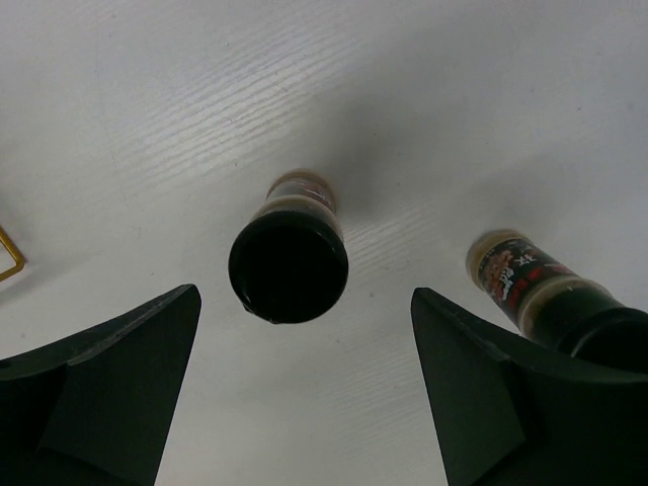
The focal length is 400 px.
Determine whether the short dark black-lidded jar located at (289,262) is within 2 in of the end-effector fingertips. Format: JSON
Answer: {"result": true}
